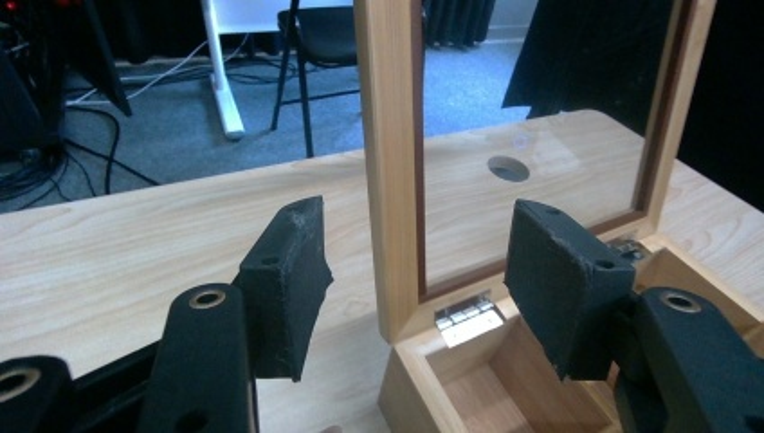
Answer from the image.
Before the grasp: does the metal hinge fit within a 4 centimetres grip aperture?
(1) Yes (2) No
1
